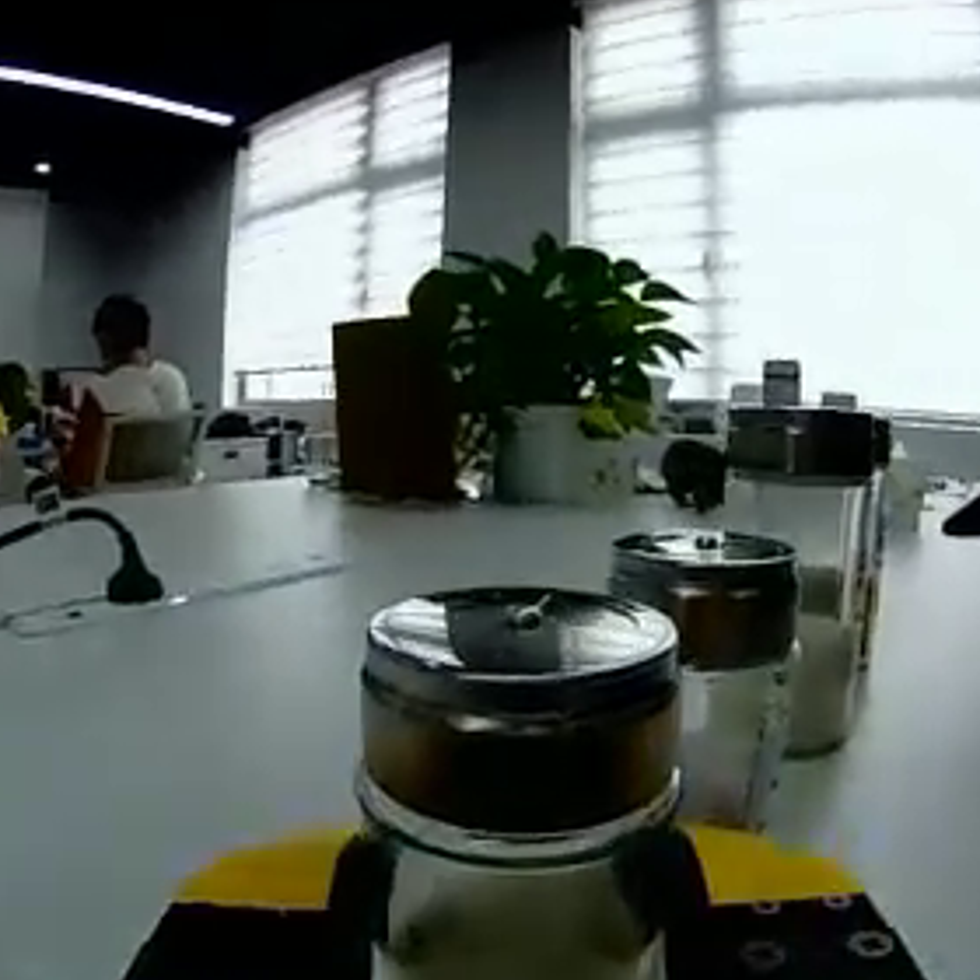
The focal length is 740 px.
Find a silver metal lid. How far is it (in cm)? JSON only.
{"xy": [519, 705], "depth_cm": 8.1}
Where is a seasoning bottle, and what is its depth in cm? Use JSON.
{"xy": [799, 460], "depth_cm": 22.3}
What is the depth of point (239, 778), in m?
0.212
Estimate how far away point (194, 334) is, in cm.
420.4
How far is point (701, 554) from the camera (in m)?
0.154
